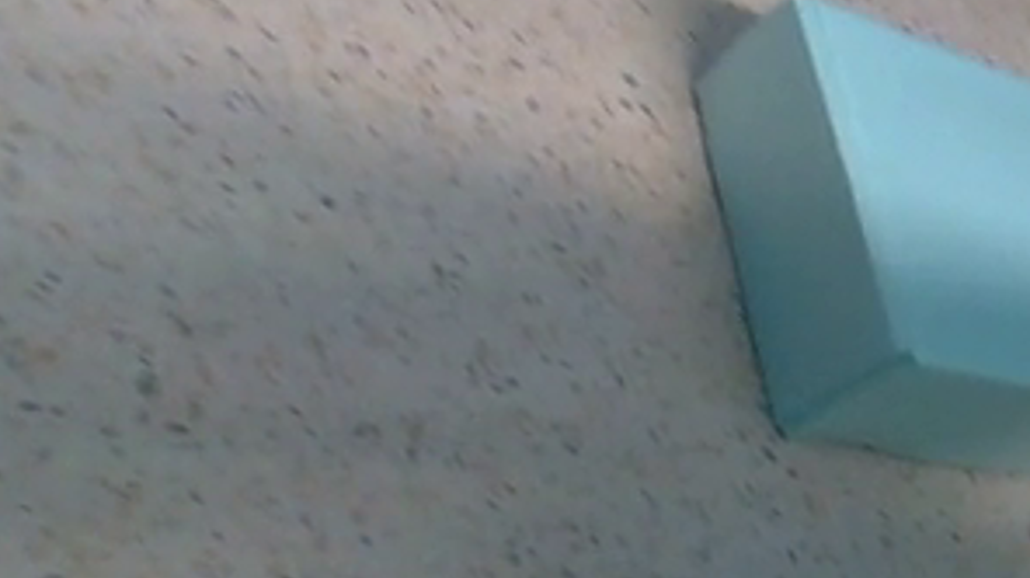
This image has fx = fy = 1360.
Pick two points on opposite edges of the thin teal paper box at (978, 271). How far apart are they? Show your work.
Real size: about 11.9 cm
Edge pixels: (920, 38), (1028, 471)
Apparent size = sqrt((1028 - 920)^2 + (471 - 38)^2) = 446 px
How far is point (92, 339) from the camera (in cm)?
24.1
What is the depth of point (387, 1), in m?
0.316
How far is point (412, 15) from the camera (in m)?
0.319
